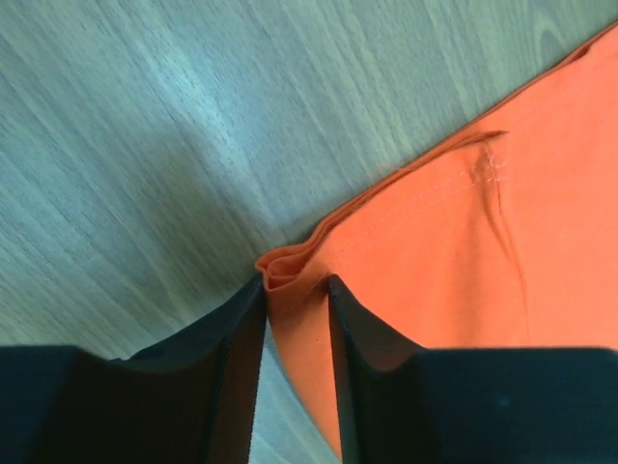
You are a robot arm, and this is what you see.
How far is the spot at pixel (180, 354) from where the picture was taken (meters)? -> 0.073
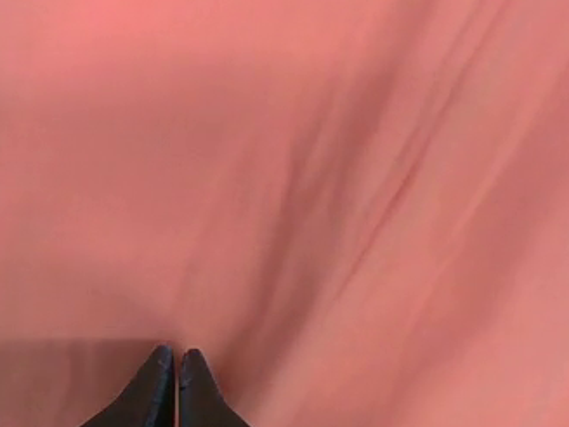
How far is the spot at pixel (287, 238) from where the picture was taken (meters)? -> 0.152
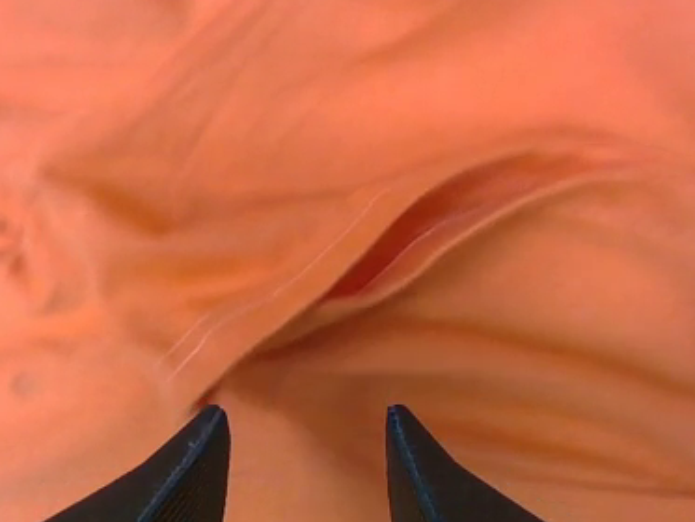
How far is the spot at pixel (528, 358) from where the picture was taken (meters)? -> 0.163
